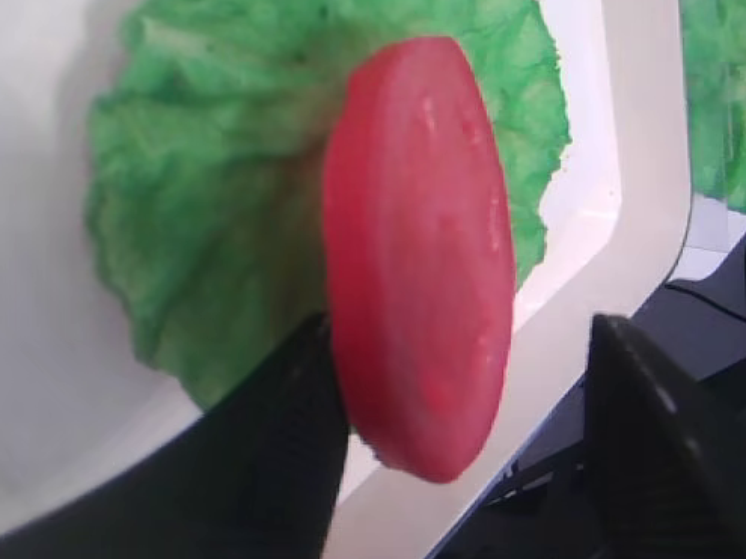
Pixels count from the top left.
Q1. how far left-right is the slice at pixel (413,187) relative to the hand
Use cm. Number only. Use signs: + is left.
A1. +0.9

Q2. In the wrist image, what vertical offset does the slice at pixel (413,187) have from the end effector's pointing axis? Use cm. Number only. Count up as positive.
A2. +2.8

